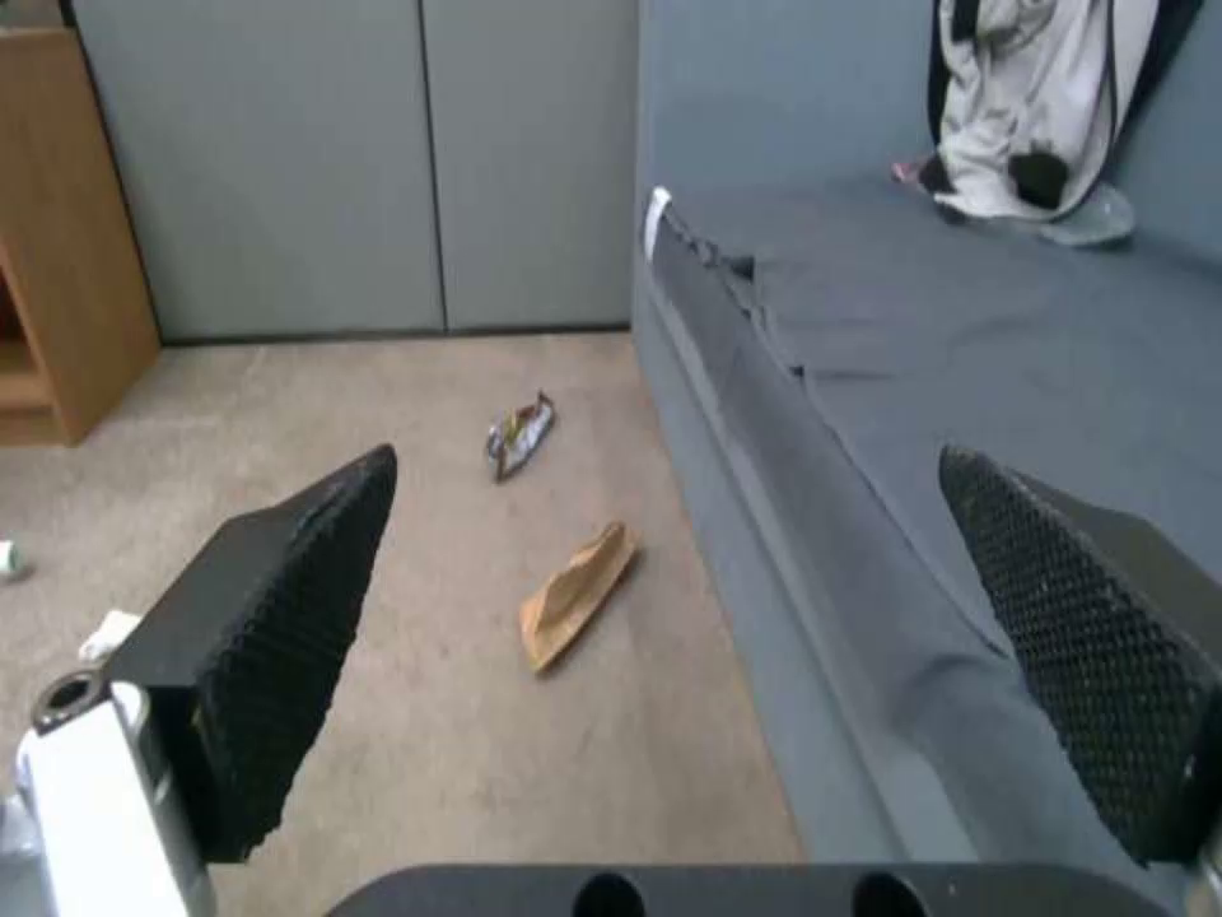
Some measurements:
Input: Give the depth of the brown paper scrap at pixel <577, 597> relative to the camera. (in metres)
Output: 0.748 metres from the camera.
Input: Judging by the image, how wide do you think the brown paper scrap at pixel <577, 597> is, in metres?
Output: Close to 0.067 metres.
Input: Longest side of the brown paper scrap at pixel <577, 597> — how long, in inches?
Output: I'd put the brown paper scrap at pixel <577, 597> at 8.0 inches.
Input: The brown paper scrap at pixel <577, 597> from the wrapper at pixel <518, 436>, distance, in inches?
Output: Close to 13.5 inches.
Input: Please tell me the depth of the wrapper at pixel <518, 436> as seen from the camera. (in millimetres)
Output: Depth: 1035 millimetres.
